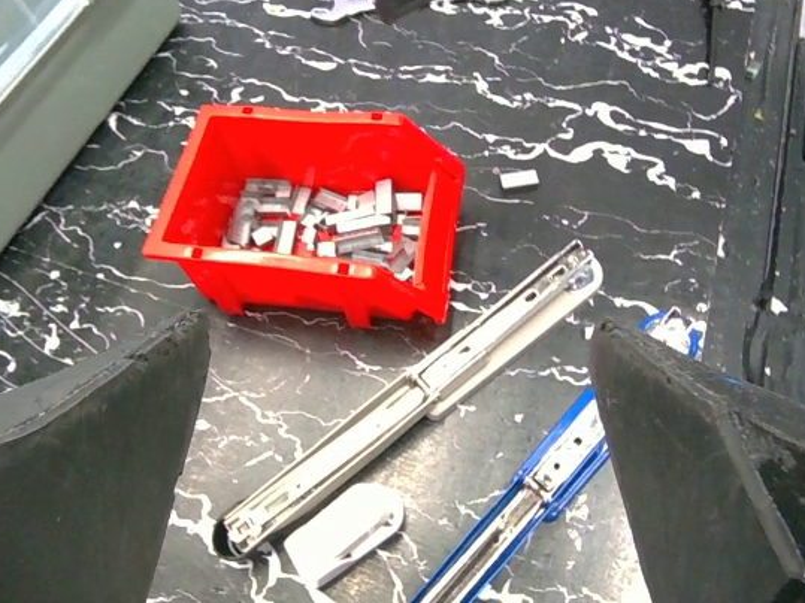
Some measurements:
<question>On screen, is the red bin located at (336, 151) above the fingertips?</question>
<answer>Yes.</answer>
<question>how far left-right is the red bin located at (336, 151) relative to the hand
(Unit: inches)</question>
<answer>From here, 1.8 in to the left.</answer>
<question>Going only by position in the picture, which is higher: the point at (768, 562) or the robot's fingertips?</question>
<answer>The robot's fingertips are higher in the picture.</answer>
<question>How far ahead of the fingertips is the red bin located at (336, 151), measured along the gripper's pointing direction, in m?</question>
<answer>Roughly 0.259 m ahead of the tips.</answer>
